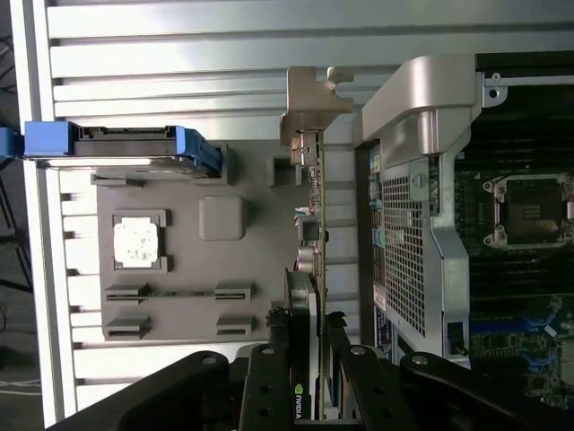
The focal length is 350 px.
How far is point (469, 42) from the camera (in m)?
0.37
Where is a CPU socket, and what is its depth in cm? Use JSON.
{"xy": [533, 204], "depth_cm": 35.5}
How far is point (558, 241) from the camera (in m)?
0.36
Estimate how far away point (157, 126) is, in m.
0.37
